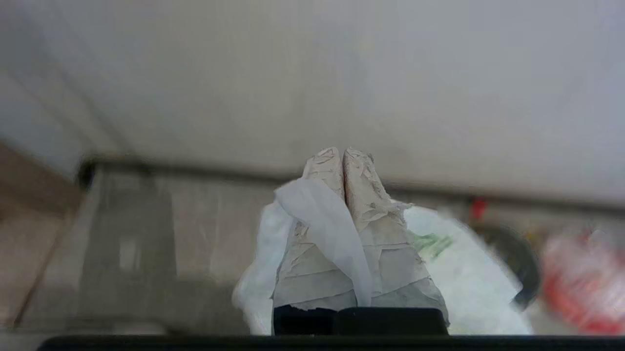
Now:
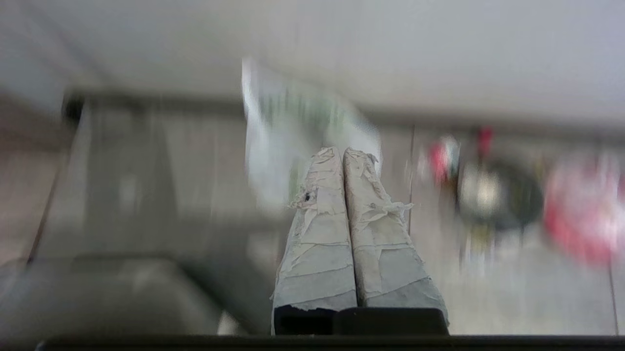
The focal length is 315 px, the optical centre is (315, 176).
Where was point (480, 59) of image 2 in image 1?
[465, 134]
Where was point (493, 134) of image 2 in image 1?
[488, 203]
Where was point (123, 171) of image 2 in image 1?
[125, 232]
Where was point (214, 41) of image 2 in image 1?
[226, 115]
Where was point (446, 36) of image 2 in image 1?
[433, 114]
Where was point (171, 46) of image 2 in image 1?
[187, 118]
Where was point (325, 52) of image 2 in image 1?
[326, 126]
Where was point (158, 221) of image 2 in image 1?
[155, 284]
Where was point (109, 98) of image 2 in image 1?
[121, 163]
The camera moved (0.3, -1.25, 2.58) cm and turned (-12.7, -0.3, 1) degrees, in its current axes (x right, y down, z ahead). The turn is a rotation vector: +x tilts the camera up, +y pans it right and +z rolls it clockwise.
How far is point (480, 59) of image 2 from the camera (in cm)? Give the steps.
In image 1: (465, 134)
Lens distortion: small
Without the rotation = (465, 134) rotated by (12.7, 0.3, -1) degrees = (474, 56)
Shift in x = 474 - 480 = -6 px, too small to triangulate
Depth: about 49.1 cm
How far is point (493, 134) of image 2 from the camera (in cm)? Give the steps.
In image 1: (488, 203)
Lens distortion: small
Without the rotation = (488, 203) rotated by (12.7, 0.3, -1) degrees = (491, 130)
Shift in y = 130 - 134 = -4 px, too small to triangulate
Depth: about 74.0 cm
